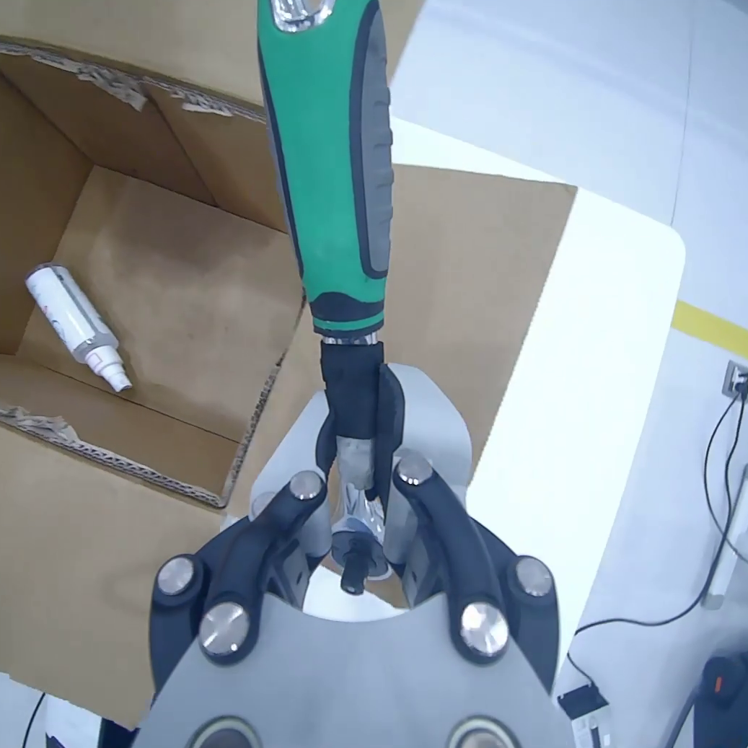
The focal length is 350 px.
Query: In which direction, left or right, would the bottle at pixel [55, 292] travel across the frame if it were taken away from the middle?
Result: left
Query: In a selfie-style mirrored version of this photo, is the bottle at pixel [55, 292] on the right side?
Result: yes
